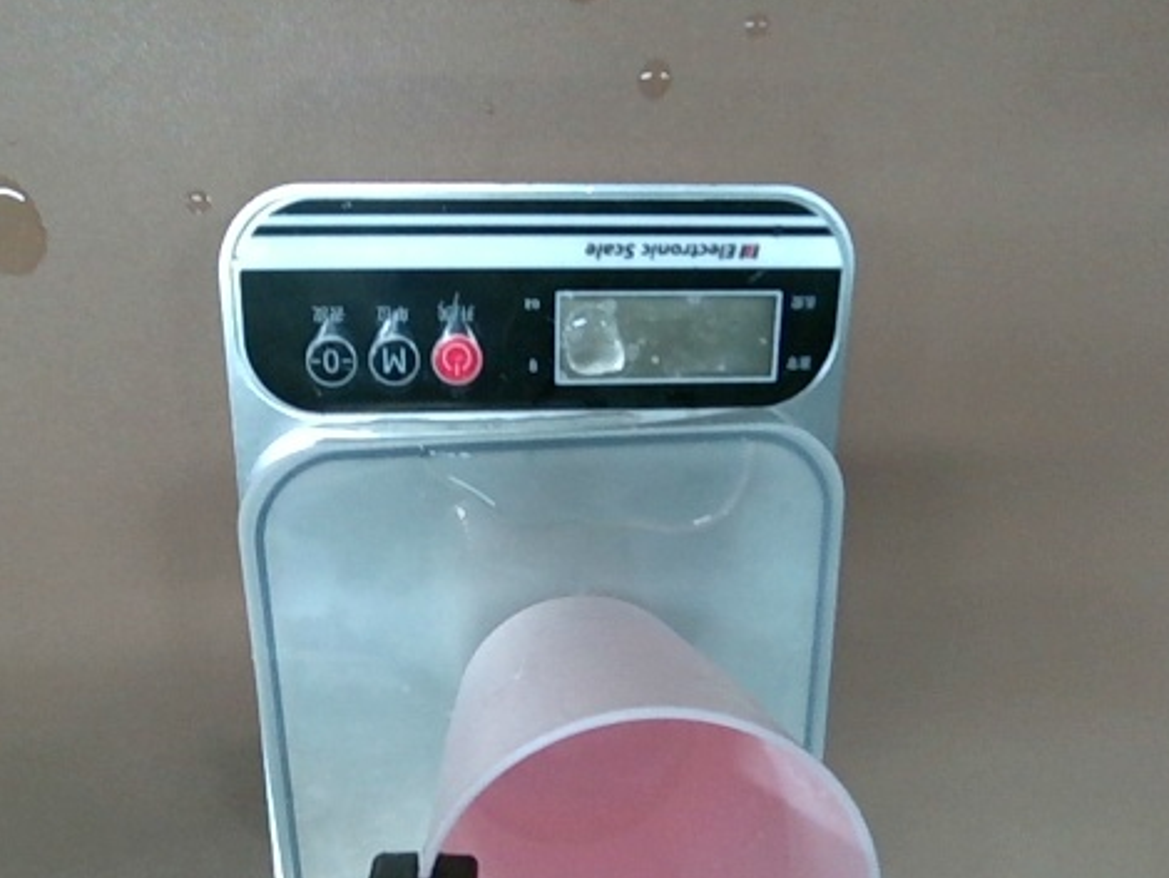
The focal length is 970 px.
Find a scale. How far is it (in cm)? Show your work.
Location: (516, 396)
Opposite edges: (244, 565), (836, 565)
Size in the image = 836 - 244 = 592 px
True size: about 14.3 cm
Depth = focal length * true size / size in the image = 970 * 14.3 / 592 = 23.4 cm
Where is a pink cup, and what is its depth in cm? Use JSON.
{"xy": [665, 849], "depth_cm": 22.0}
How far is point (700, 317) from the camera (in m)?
0.23
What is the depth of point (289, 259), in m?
0.22
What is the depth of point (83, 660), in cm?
26.3
